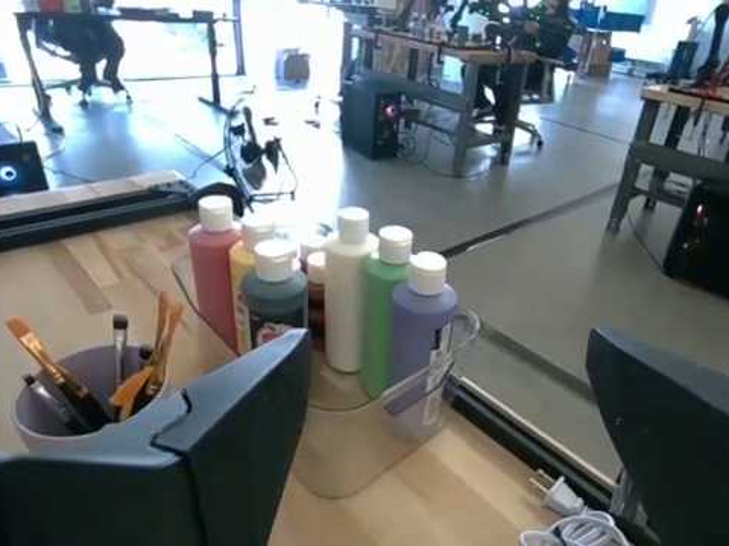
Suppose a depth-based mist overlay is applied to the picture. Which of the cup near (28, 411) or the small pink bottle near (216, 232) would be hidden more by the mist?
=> the small pink bottle
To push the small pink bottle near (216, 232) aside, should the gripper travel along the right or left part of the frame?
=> left
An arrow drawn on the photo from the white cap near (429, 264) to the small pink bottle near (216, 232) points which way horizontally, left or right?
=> left
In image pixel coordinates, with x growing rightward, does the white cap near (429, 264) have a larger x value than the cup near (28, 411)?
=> yes
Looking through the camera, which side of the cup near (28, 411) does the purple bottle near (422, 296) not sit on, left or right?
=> left
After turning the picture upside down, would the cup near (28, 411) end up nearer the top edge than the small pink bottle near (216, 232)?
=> yes
